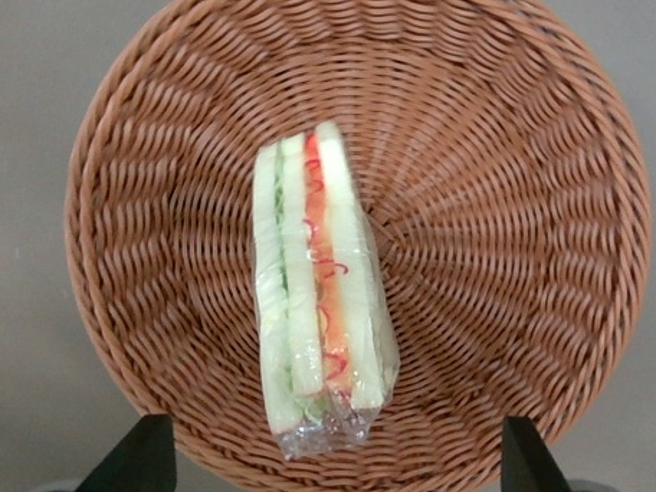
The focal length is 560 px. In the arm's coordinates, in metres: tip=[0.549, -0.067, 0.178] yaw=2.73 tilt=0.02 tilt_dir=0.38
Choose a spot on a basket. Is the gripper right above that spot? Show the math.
Basket: pixel (497, 156)
Going straight down, the gripper lands at: (355, 349)
Gap right in the picture ≈ 0.074 m
Gap up in the picture ≈ 0.074 m
Picture right, in the arm's axes = (cos(yaw), sin(yaw)) = (cos(2.73), sin(2.73)) = (-0.916, 0.400)
Picture up, in the arm's axes = (-sin(yaw), cos(yaw)) = (-0.400, -0.916)
Move = gap right * picture right + gap up * picture up = 0.074 * (-0.916, 0.400) + 0.074 * (-0.400, -0.916) = (-0.097, -0.038) m
Target = tip + move = (0.549, -0.067) + (-0.097, -0.038) = (0.452, -0.105) m
Distance to move = sqrt((-0.097)^2 + (-0.038)^2) = 0.104 m
Lined up (within 0.02 m)? 0.104 >= 0.02, so no
